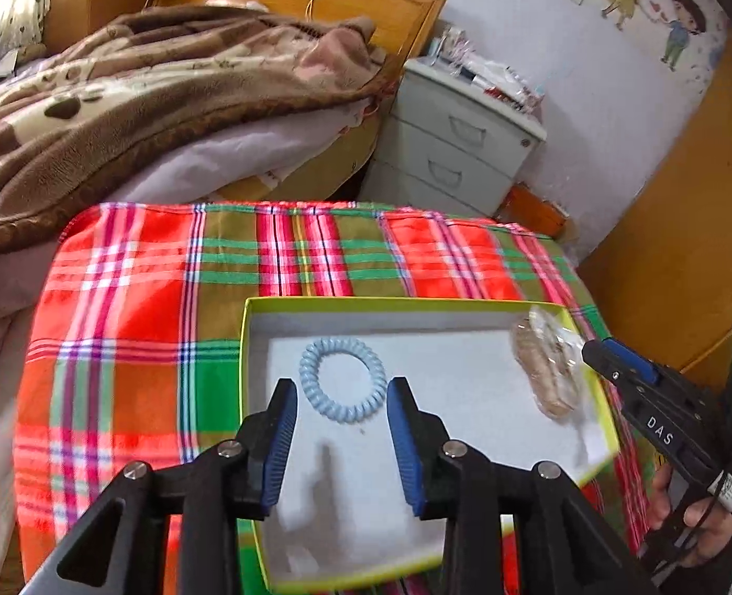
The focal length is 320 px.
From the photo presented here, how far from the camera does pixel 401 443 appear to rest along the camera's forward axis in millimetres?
94

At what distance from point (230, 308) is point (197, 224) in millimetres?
80

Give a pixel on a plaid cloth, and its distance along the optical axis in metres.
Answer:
(146, 310), 0.165 metres

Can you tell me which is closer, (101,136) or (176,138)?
(101,136)

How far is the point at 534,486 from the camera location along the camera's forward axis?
6.5cm

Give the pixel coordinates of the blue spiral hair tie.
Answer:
[342, 386]

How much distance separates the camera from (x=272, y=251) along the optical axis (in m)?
0.230

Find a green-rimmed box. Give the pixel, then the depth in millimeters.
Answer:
(399,301), 203 millimeters

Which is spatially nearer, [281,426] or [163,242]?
[281,426]

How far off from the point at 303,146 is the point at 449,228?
310 mm

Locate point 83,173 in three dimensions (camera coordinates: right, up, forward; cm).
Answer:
(-30.2, 13.9, 22.8)

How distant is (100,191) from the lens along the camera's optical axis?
0.805ft

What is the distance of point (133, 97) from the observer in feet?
0.873

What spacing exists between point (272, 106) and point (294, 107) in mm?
40

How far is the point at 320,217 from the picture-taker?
0.874 ft

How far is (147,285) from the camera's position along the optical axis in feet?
0.568

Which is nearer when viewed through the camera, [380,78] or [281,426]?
[281,426]

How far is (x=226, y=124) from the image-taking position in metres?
0.355

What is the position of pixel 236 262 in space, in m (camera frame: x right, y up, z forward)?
(-0.090, 0.025, 0.212)

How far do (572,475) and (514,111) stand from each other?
81.1 cm
